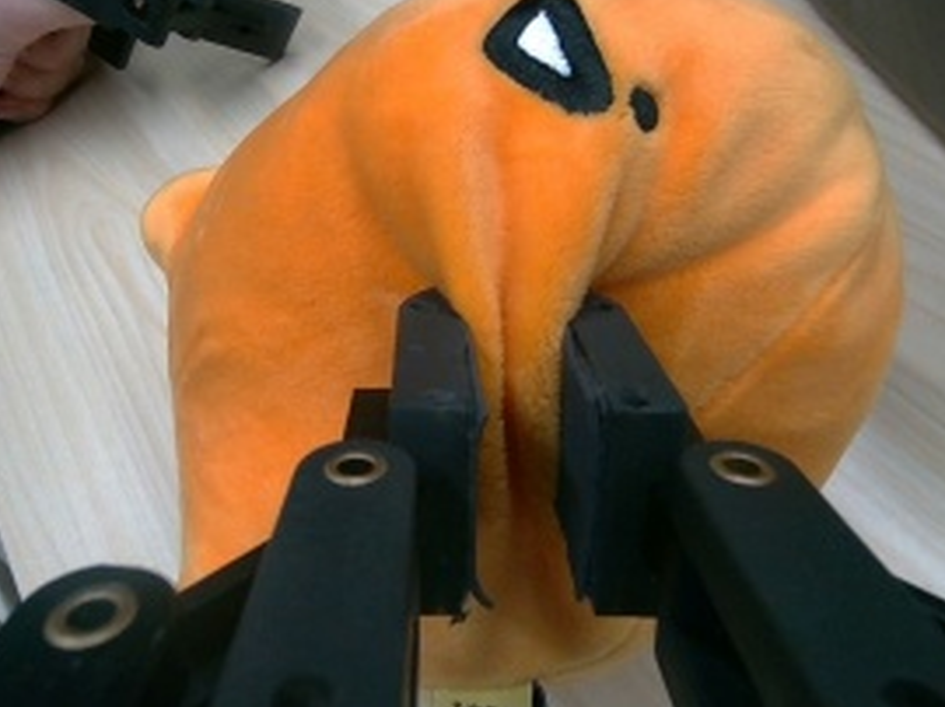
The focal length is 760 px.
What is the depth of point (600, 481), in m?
0.074
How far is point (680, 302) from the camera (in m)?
0.098
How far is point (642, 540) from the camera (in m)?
0.076
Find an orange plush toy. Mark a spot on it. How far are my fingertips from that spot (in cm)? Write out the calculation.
Where the fingertips would meet: pixel (499, 341), depth ~ 11.2 cm
Orange plush toy: pixel (645, 176), depth ~ 9.3 cm
Forward = object depth - fingertip depth = 9.3 - 11.2 = -1.9 cm
Right of the fingertips ~ 1.6 cm
Down from the fingertips ~ -2.1 cm
Straight-line distance = sqrt(forward**2 + right**2 + down**2) = sqrt((-1.9)**2 + 1.6**2 + (-2.1)**2) = 3.3 cm
